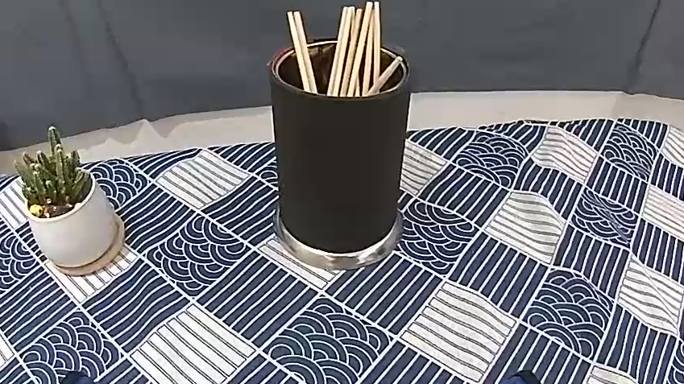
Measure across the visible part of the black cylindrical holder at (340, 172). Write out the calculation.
Physical size: about 9.7 cm
Opposite edges: (276, 158), (402, 158)
Size in pixels = 402 - 276 = 126 px
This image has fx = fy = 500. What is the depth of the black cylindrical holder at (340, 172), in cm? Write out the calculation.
Depth = focal length * physical size / size in pixels = 500 * 9.7 / 126 = 38.5 cm
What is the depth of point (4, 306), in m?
0.408
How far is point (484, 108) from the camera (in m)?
0.615
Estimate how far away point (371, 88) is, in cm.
37.7
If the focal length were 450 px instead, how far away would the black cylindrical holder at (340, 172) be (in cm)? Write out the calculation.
Depth = focal length * physical size / size in pixels = 450 * 9.7 / 126 = 34.6 cm
